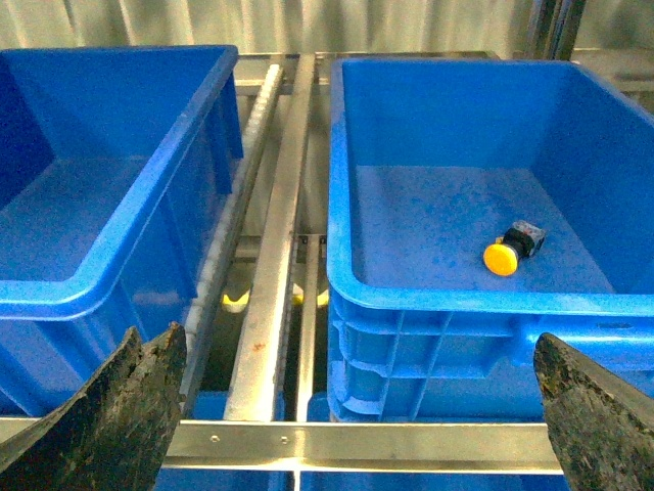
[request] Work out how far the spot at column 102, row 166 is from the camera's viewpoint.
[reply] 679 millimetres.
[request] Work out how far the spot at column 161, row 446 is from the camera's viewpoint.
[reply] 90 millimetres.
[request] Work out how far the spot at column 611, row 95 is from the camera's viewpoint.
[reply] 482 millimetres.
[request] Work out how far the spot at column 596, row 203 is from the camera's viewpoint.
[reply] 497 millimetres.
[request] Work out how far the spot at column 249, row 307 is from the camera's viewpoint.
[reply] 429 millimetres.
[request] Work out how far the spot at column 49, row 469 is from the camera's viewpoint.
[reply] 62 millimetres.
